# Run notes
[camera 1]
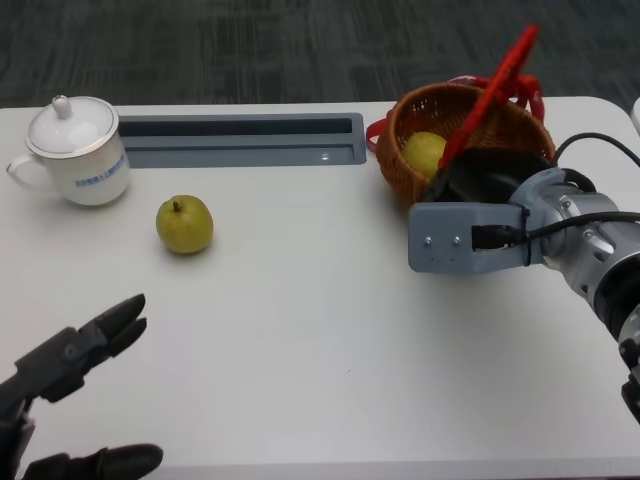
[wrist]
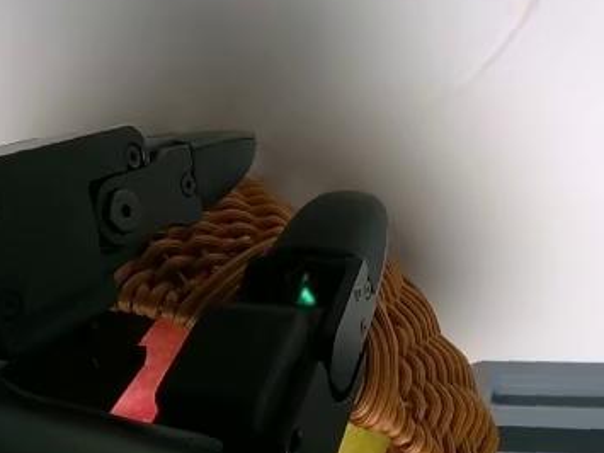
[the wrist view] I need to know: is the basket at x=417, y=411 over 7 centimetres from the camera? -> yep
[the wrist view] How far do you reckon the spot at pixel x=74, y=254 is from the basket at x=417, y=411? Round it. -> approx. 10 centimetres
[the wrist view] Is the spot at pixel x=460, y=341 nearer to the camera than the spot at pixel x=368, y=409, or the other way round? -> the spot at pixel x=368, y=409
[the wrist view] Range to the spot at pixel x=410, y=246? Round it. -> approx. 24 centimetres
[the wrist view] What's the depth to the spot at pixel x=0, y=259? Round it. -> approx. 9 centimetres
